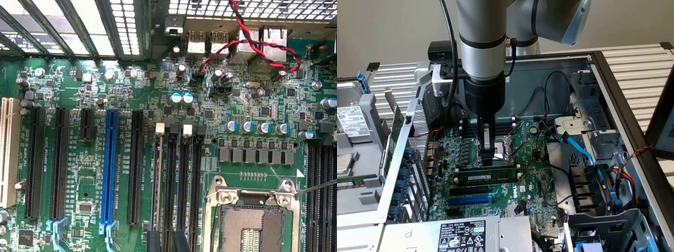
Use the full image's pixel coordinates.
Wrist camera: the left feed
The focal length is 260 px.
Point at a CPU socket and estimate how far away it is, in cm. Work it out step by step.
Location: (258, 230)
Opposite edges: (204, 223), (299, 228)
Span in pixels = sqrt((299 - 204)^2 + (228 - 223)^2) = 95 px
Actual span ≈ 7.7 cm
Depth = focal length * actual span / span in pixels = 260 * 7.7 / 95 = 21.1 cm
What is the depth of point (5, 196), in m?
0.198
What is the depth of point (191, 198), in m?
0.209
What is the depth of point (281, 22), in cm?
17.8
